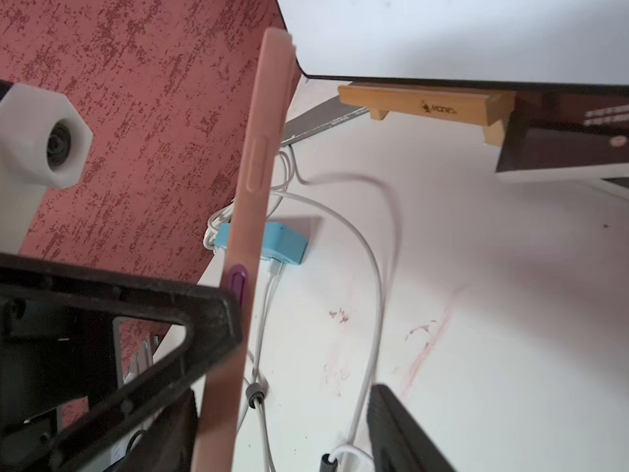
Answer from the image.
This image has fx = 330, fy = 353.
Q1. What move do the gripper fingers need, in their own frame, to reach the wooden stand @ 484,108?
A. 14 cm to the right, then 5 cm up, then 17 cm forward B. 14 cm to the right, then 5 cm down, then 17 cm forward C. 14 cm to the left, then 5 cm down, then 17 cm forward D. 14 cm to the left, then 5 cm up, then 17 cm forward
A1. A. 14 cm to the right, then 5 cm up, then 17 cm forward

